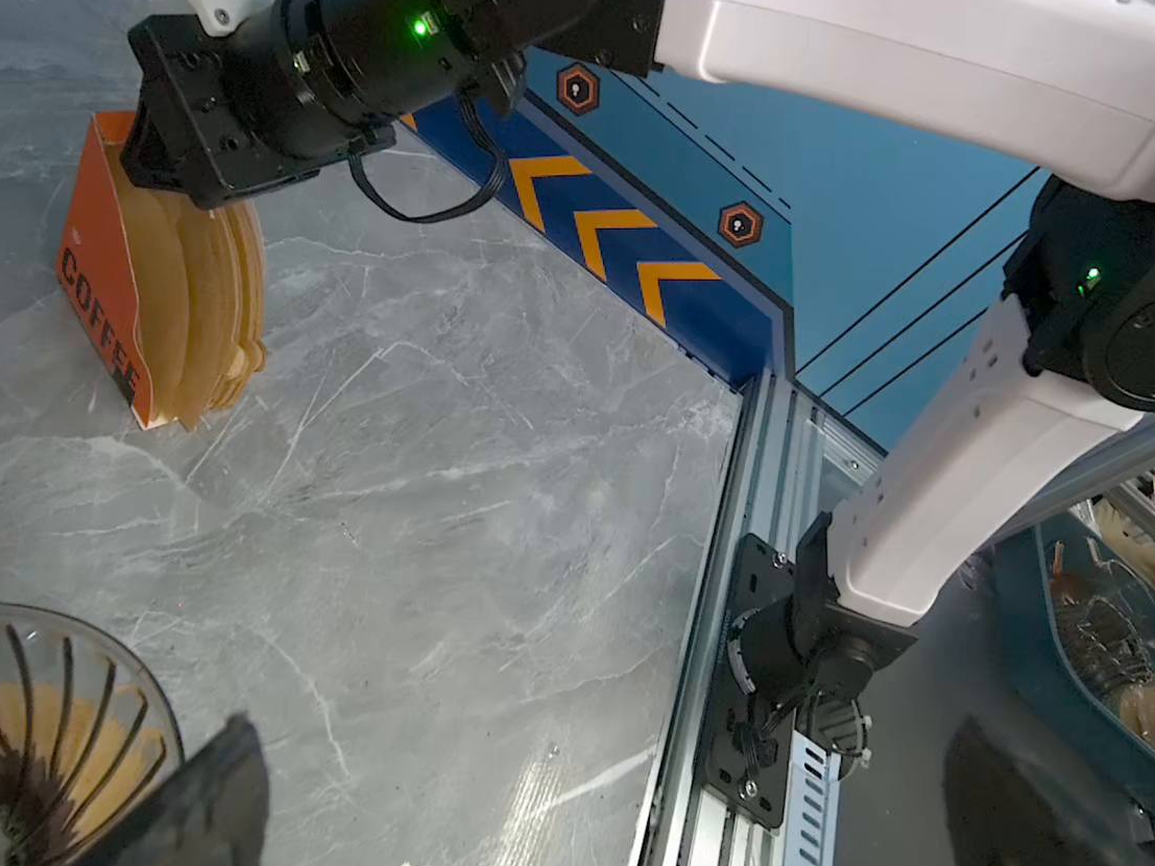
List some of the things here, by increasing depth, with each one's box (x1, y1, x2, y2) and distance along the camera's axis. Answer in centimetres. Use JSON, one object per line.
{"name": "brown paper coffee filter", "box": [109, 146, 191, 419], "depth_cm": 36.2}
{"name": "orange coffee filter box", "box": [57, 113, 265, 429], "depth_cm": 37.0}
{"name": "brown paper coffee filter", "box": [177, 200, 242, 428], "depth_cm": 39.2}

